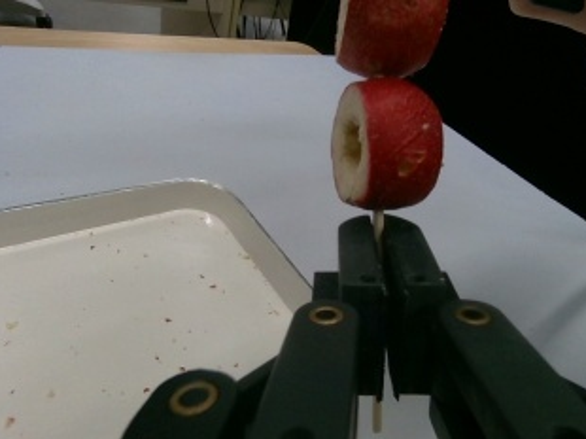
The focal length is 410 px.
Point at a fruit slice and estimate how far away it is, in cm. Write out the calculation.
Position in the image: (386, 125)
Edges: (386, 78), (386, 209)
Apparent span = 209 - 78 = 131 px
True span: about 2.8 cm
Depth = focal length * true span / apparent span = 410 * 2.8 / 131 = 8.8 cm
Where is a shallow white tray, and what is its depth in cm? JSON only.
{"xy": [106, 290], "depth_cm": 19.4}
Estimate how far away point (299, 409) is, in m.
0.05
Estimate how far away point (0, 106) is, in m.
0.28
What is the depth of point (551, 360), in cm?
24.9
